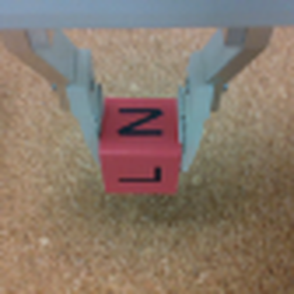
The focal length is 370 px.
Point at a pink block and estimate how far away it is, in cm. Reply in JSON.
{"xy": [141, 148], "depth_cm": 15.9}
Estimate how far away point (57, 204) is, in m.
0.238
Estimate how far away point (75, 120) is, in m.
0.277
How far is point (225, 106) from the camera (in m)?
0.269
